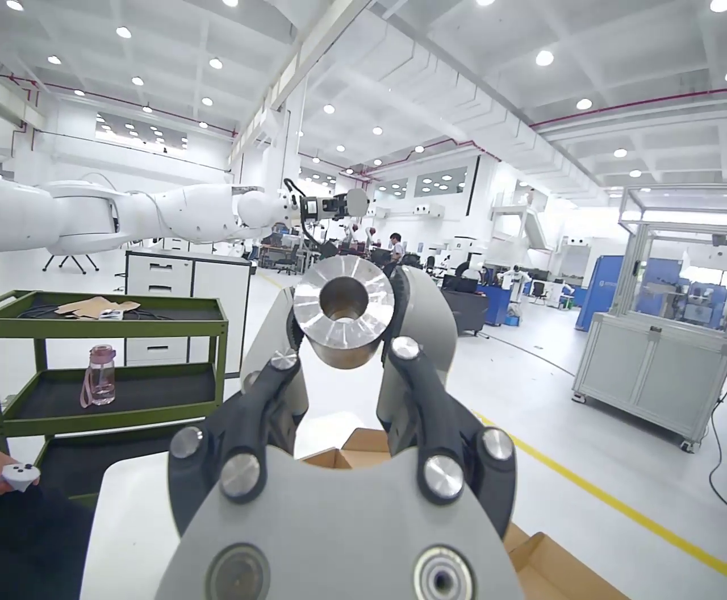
3D distance between point (111,76) and point (644,332) (m) = 8.58
depth to point (644,332) (m) = 1.81
point (186,24) depth value (m) = 3.47
range point (58,263) to point (443,20) (m) = 6.07
point (111,76) depth (from camera) (m) = 4.75
point (356,128) distance from viewpoint (m) = 5.59
